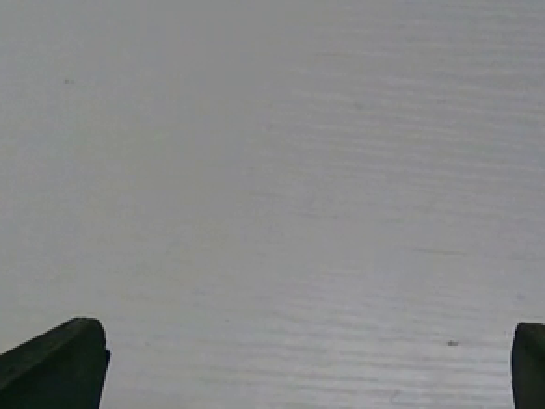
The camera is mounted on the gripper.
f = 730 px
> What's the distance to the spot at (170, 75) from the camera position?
26.4 centimetres
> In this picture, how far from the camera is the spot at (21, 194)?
24.5 centimetres
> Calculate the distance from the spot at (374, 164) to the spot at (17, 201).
11.7 centimetres
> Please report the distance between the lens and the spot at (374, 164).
23.9 centimetres
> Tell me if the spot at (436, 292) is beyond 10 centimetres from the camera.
yes
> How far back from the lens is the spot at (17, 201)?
24.4 centimetres
